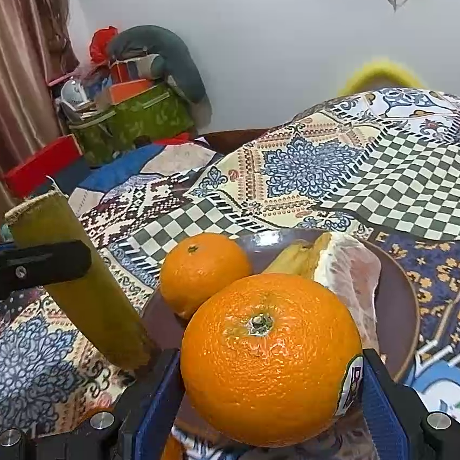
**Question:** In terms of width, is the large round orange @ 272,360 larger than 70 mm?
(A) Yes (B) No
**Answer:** (B)

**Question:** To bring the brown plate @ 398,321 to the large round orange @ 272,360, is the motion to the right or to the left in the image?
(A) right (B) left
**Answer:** (B)

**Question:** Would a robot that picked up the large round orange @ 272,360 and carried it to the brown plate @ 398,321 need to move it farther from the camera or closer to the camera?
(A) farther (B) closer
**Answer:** (A)

